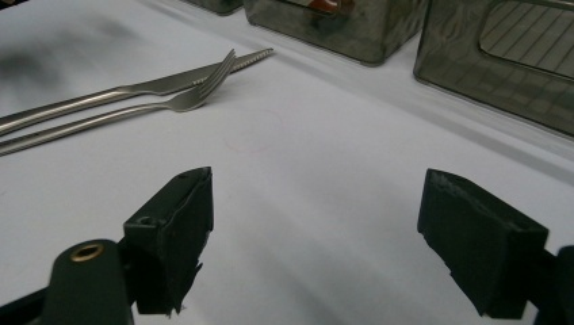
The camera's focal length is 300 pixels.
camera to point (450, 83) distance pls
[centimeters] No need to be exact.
18
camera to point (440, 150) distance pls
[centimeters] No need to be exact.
16
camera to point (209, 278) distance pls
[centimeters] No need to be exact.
13
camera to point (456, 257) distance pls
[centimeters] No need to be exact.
8
